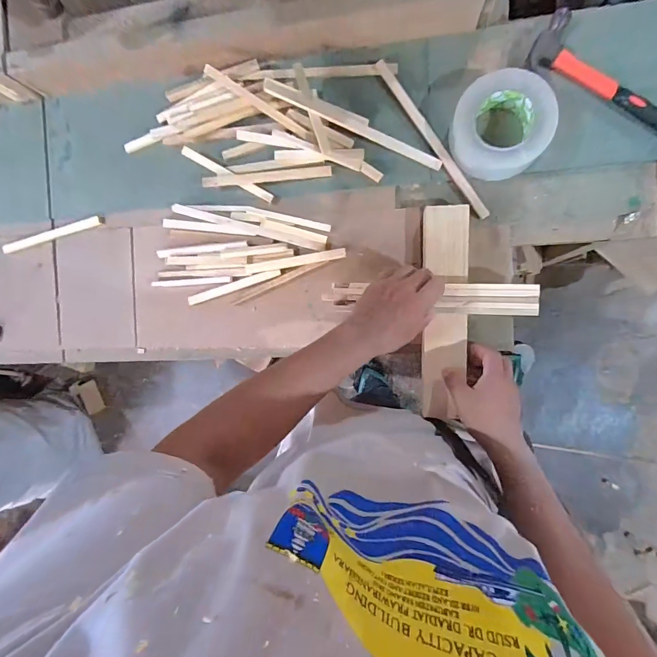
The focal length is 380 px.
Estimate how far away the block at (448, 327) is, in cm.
55.4
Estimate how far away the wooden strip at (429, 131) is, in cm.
56.8
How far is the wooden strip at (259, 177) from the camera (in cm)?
59.9
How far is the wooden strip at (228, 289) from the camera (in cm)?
62.4
